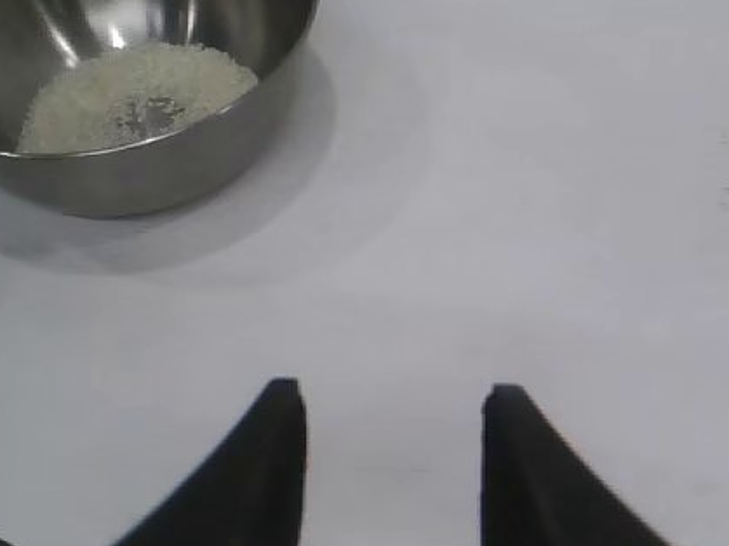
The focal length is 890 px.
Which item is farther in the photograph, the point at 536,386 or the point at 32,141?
the point at 32,141

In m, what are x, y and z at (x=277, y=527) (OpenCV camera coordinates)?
(-0.009, 0.027, 0.099)

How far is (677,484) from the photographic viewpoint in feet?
1.119

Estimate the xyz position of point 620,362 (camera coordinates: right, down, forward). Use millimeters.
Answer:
(107, 38, 374)

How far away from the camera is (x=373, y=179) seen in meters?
0.447

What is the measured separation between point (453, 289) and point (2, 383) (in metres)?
0.197

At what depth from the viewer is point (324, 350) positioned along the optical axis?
0.389 metres

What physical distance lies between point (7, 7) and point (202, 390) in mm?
244

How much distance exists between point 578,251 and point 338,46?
197 millimetres

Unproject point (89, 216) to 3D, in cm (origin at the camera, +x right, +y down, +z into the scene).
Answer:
(-12.9, -2.7, 42.8)

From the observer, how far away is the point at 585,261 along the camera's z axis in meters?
0.407

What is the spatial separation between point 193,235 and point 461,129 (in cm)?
14.8

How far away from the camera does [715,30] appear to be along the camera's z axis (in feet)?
1.642

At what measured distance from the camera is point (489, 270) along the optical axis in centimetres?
40.8

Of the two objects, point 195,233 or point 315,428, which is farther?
point 195,233

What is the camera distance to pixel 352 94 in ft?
1.599

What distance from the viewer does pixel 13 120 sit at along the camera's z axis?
470 mm

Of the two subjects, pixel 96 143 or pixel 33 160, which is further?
pixel 96 143

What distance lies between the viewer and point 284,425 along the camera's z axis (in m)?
0.106

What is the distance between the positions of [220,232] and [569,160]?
17.8 centimetres

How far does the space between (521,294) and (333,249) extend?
3.57 inches
